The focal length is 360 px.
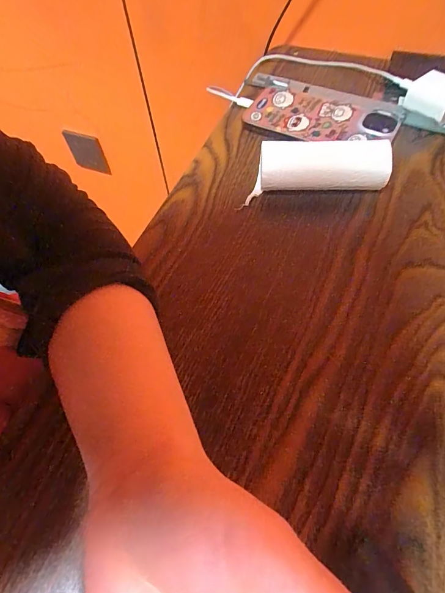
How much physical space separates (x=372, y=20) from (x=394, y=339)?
317mm

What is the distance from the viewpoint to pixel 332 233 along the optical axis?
0.286 m

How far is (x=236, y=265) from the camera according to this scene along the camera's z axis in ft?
0.914

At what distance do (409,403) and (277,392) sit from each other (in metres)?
0.081

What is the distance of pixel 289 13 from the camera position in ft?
1.200

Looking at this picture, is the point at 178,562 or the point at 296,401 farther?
the point at 296,401

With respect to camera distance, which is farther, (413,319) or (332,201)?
(332,201)

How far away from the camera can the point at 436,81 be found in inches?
12.01

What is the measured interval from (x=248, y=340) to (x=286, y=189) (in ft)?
0.463

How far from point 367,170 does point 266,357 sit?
0.167m

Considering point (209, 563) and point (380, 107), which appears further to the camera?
point (380, 107)

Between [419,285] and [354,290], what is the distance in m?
0.047

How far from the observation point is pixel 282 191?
31.1 centimetres

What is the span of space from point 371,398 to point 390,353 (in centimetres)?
3.5

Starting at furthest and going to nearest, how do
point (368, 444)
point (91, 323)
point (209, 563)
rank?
1. point (368, 444)
2. point (91, 323)
3. point (209, 563)

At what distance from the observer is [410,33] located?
1.291ft

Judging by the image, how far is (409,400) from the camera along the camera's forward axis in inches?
8.77

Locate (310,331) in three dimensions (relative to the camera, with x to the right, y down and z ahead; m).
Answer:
(0.061, 0.024, 0.249)

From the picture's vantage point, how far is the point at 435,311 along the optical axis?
24.9cm

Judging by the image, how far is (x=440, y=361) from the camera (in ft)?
0.761

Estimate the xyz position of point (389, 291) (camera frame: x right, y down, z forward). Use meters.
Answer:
(0.121, -0.003, 0.260)

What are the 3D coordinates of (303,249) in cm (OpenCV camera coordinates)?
(6.4, -3.7, 28.0)

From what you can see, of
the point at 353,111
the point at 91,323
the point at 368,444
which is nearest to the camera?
the point at 91,323
